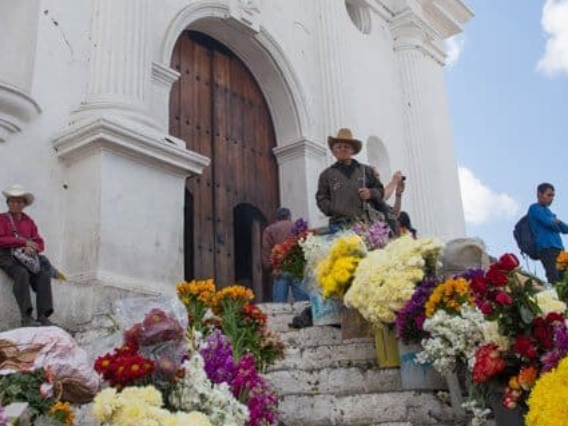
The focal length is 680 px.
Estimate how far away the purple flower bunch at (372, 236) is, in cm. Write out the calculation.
Opposite edges: (351, 231), (391, 231)
Physical size ~ 38.3 cm
Apparent size = 391 - 351 = 40 px
Distance from the camera = focal length * physical size / apparent size = 680 * 38.3 / 40 = 651.1 cm
